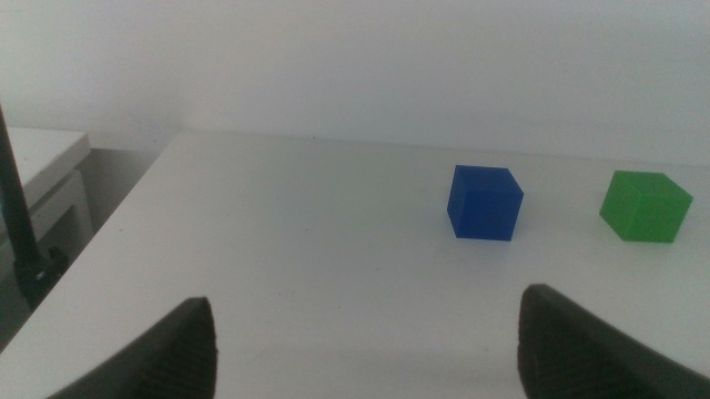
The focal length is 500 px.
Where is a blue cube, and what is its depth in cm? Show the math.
Pixel: (486, 193)
Endpoints: (483, 239), (487, 168)
Size in the image = √((487 − 483)² + (239 − 168)²) = 71 px
Real size ≈ 6.6 cm
Distance = focal length × real size / size in the image = 500 × 6.6 / 71 = 46.5 cm
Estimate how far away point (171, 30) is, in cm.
59.1
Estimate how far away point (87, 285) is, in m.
0.380
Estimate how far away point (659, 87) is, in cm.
60.9
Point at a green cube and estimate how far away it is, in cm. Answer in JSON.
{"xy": [647, 201], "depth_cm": 45.4}
